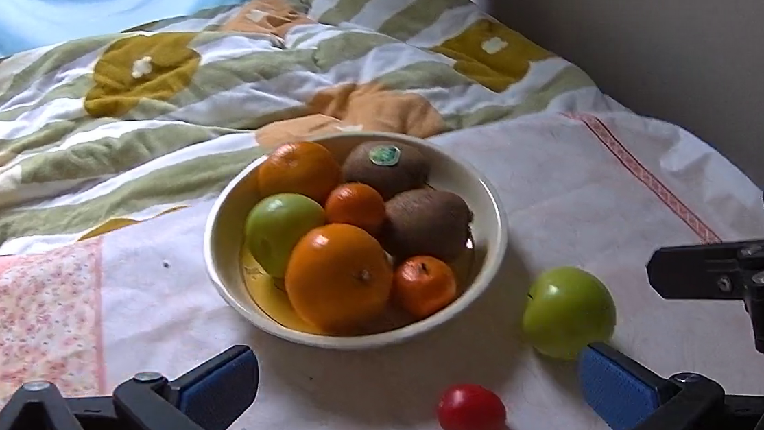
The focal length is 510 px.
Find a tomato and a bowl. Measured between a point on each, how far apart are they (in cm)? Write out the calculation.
Tomato: at (468, 411), depth ≈ 25.2 cm
Bowl: at (223, 238), depth ≈ 33.1 cm
Difference across the image ≈ 18.1 cm
Depth difference = 33.1 − 25.2 = 7.9 cm
Straight-line distance = √(difference across the image² + depth difference²) = √(18.1² + 7.9²) = 19.7 cm
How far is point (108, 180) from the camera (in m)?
0.70
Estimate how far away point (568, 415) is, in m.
0.27
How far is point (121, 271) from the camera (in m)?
0.34
